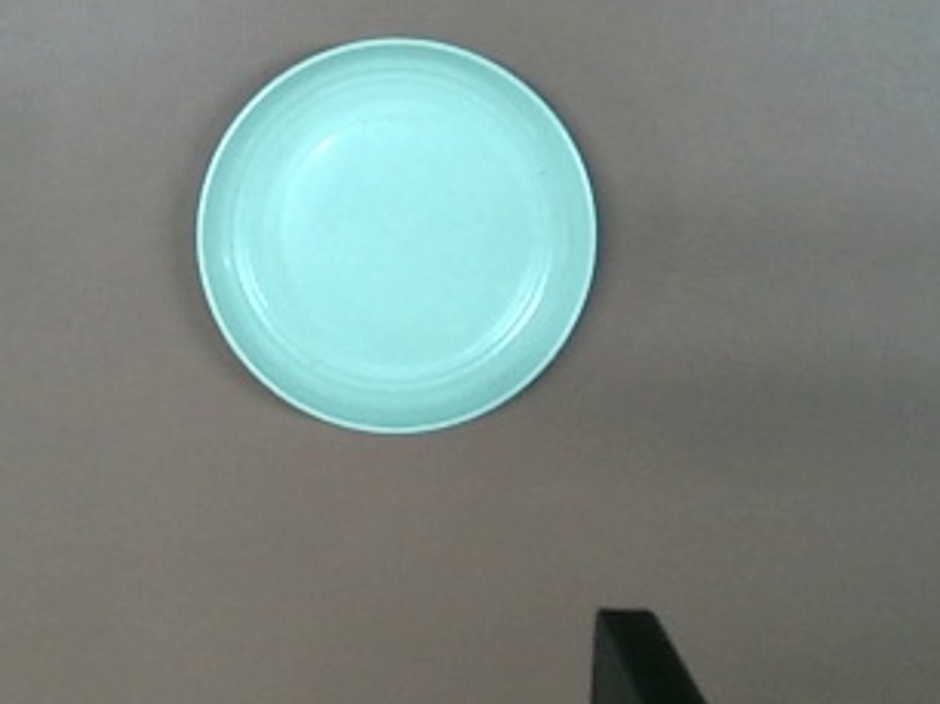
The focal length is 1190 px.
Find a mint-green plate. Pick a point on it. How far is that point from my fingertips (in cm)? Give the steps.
Where the fingertips would meet: pixel (245, 675), depth: about 16.4 cm
Mint-green plate: pixel (394, 235), depth: about 61.4 cm
Ahead = object depth - fingertip depth = 61.4 - 16.4 = 45.0 cm
Right of the fingertips: about 4.9 cm
Down from the fingertips: about -5.7 cm
Distance = sqrt(ahead^2 + right^2 + down^2) = sqrt(45.0^2 + 4.9^2 + (-5.7)^2) = 45.6 cm
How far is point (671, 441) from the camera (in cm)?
62.7
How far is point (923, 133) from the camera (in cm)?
60.4
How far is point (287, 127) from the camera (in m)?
0.601
